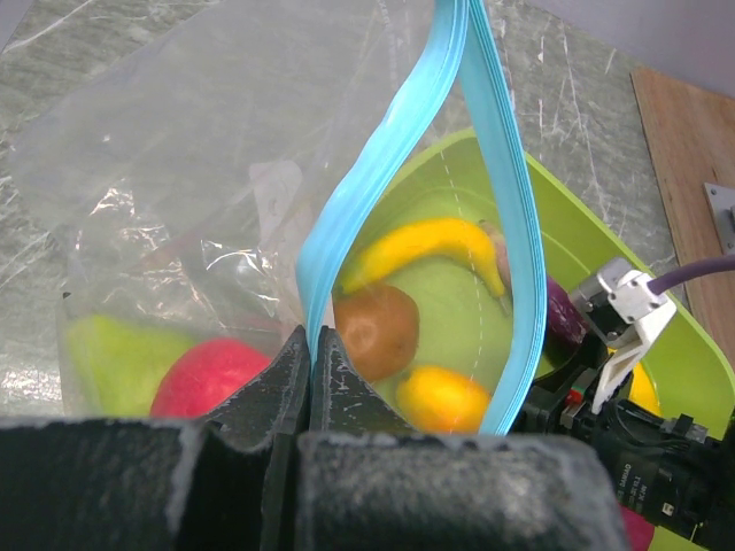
Tell which is farther away: the spot at pixel (x=59, y=410) or the spot at pixel (x=234, y=84).
The spot at pixel (x=234, y=84) is deeper.
Depth to the spot at pixel (x=237, y=152), please.
About 416 millimetres from the camera.
The spot at pixel (x=564, y=282) or the spot at pixel (x=523, y=217), farther from camera?
The spot at pixel (x=564, y=282) lies farther out.
